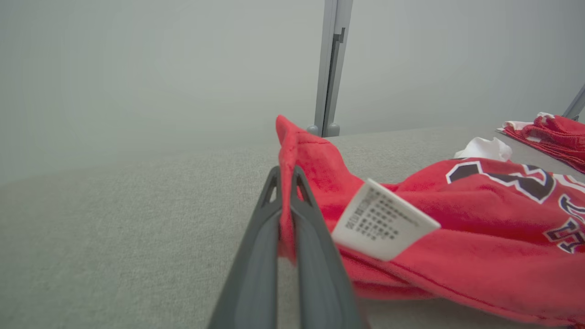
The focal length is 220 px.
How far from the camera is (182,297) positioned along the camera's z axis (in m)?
0.168

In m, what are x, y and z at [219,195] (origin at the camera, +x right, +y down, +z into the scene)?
(-0.083, 0.042, 0.257)

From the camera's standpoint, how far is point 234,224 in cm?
22.2

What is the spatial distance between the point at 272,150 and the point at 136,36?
395 millimetres

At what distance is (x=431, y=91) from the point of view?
68.0 centimetres

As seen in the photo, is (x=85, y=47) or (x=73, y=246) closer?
(x=73, y=246)

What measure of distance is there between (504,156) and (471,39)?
1.822 ft

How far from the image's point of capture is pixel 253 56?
0.521 metres

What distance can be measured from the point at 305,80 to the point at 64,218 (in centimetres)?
52.2

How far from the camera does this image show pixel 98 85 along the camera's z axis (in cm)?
48.8

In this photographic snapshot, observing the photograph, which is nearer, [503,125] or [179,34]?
[503,125]

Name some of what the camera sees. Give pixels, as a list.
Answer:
- label (381, 219)

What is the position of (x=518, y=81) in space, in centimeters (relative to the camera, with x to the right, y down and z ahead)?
(76.2, -26.4, 71.5)

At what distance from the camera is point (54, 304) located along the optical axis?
0.160m

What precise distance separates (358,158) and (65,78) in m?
0.636

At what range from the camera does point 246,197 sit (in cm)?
25.3

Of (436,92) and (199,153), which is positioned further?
(436,92)

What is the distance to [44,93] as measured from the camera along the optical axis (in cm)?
47.3
